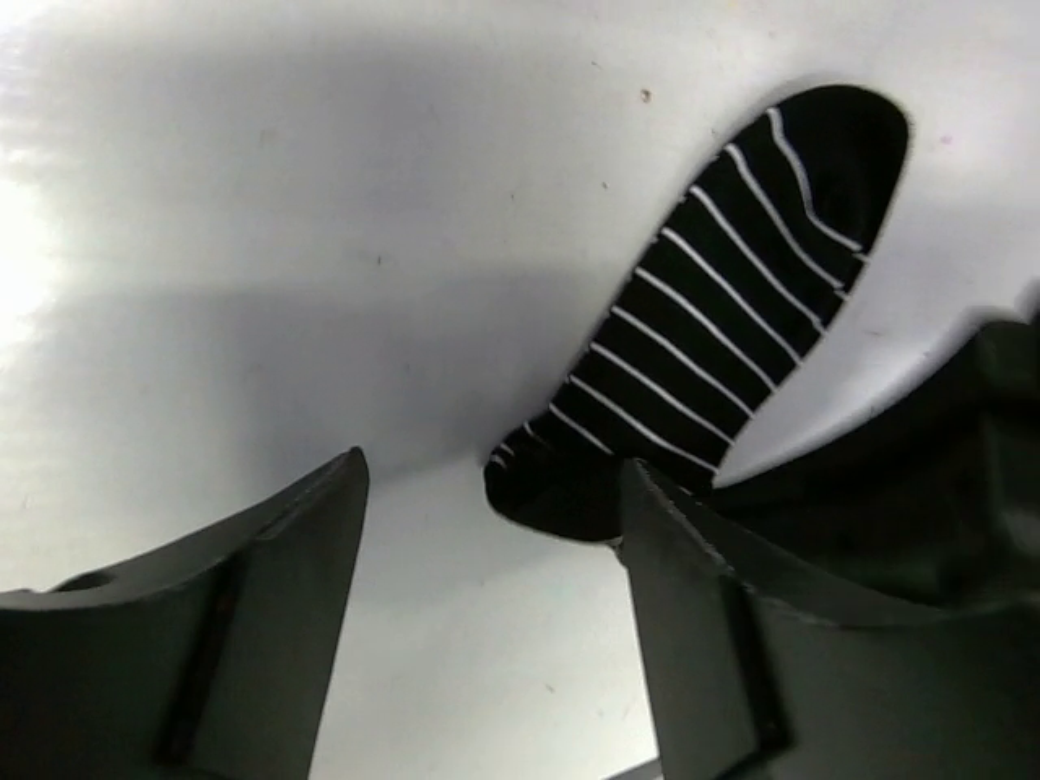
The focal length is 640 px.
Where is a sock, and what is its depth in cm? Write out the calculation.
Position in the image: (749, 268)
Edge pixels: (554, 533), (878, 95)
Size in the image = sqrt((878 - 554)^2 + (533 - 95)^2) = 545 px
Actual size: about 15.4 cm
Distance = focal length * actual size / size in the image = 640 * 15.4 / 545 = 18.1 cm
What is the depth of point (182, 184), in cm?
11.8
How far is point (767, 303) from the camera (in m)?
0.194
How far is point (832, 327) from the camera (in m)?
0.221
